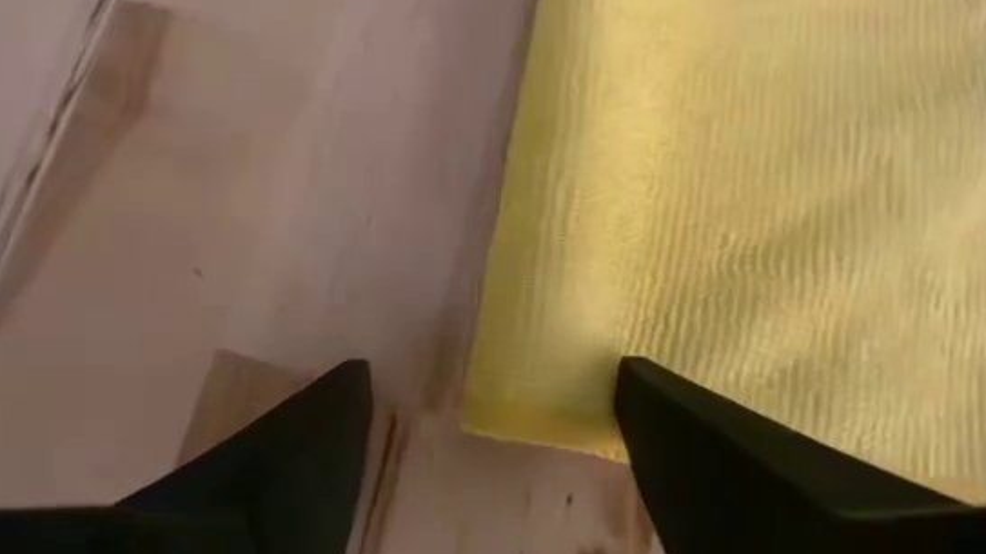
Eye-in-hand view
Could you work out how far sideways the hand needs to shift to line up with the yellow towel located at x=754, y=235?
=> Right: 51 mm.
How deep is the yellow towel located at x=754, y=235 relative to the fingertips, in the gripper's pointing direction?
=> Approximately 16 mm.
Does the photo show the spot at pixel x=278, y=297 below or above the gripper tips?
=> Above.
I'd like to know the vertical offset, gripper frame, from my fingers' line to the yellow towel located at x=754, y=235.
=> Up: 24 mm.
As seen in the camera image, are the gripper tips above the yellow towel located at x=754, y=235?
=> No.
